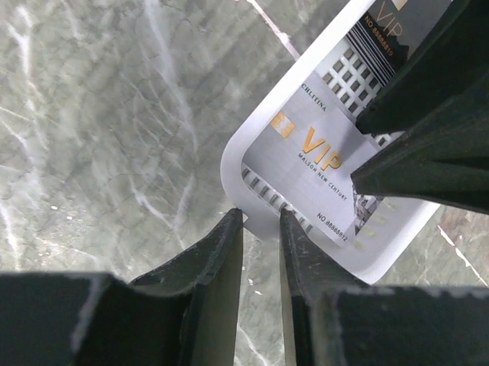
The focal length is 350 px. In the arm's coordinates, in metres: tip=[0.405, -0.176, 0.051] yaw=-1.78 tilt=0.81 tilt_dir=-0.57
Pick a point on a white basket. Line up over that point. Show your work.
White basket: at (399, 217)
Spot straight below the gripper: (263, 216)
Gap right in the image ≈ 0.079 m
Gap up in the image ≈ -0.010 m
Image right, in the arm's axes = (cos(yaw), sin(yaw)) = (cos(-1.78), sin(-1.78)) = (-0.208, -0.978)
Image up, in the arm's axes = (-sin(yaw), cos(yaw)) = (0.978, -0.208)
Move = gap right * image right + gap up * image up = 0.079 * (-0.208, -0.978) + (-0.010) * (0.978, -0.208) = (-0.026, -0.075) m
New position = tip + move = (0.405, -0.176) + (-0.026, -0.075) = (0.379, -0.251) m
Distance to move = sqrt((-0.026)^2 + (-0.075)^2) = 0.079 m
Already lined up (within 0.02 m)? 0.079 >= 0.02, so no
